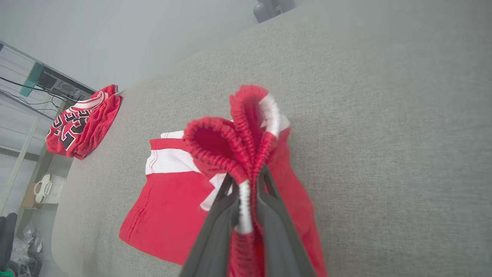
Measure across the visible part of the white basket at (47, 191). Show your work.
True size ≈ 18.4 cm
Opposite edges: (44, 203), (52, 174)
Size in the image = √((52 - 44)² + (203 - 174)²) = 30 px
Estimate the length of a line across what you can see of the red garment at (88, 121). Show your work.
True size ≈ 21.4 cm
Opposite edges: (52, 153), (118, 95)
Size in the image = √((118 - 52)² + (153 - 95)²) = 88 px
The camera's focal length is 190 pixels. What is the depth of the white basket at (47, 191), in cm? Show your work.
Depth = focal length · true size / size in the image = 190 · 18.4 / 30 = 116.5 cm
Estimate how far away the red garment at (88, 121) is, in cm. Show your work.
Depth = focal length · true size / size in the image = 190 · 21.4 / 88 = 46.2 cm
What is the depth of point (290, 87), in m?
0.230
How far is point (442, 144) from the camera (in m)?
0.141
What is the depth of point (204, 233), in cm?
6.0
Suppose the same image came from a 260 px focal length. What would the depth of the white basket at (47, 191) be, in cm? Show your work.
Depth = focal length · true size / size in the image = 260 · 18.4 / 30 = 159.5 cm
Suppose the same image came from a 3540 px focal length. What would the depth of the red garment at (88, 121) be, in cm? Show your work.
Depth = focal length · true size / size in the image = 3540 · 21.4 / 88 = 860.9 cm
